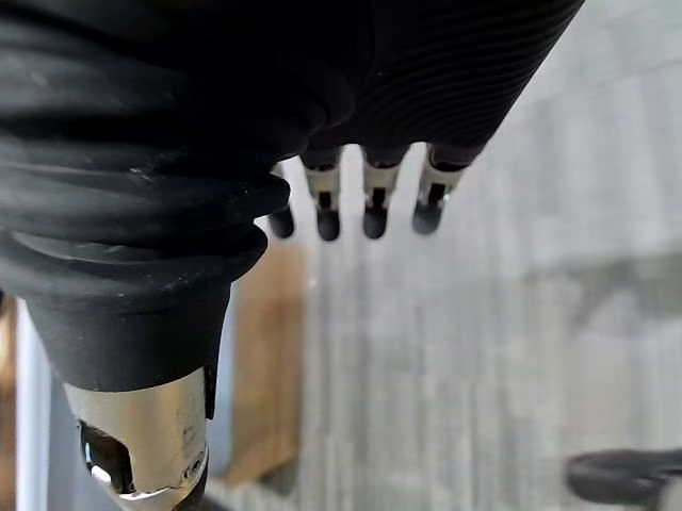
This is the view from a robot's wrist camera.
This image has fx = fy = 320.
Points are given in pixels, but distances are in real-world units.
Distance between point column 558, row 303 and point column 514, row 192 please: It's about 18.5 centimetres.
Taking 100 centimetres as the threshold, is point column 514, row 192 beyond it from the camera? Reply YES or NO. NO
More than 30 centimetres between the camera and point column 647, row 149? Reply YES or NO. YES
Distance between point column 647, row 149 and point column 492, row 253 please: Roughly 23.3 centimetres in a straight line.
